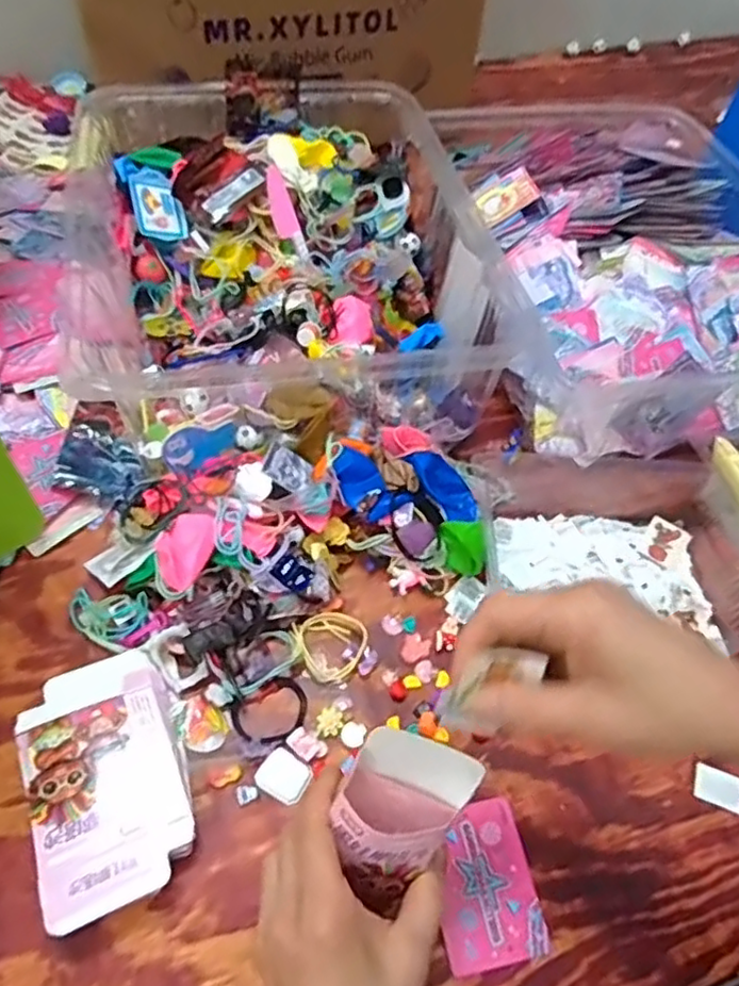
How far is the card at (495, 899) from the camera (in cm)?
41.9
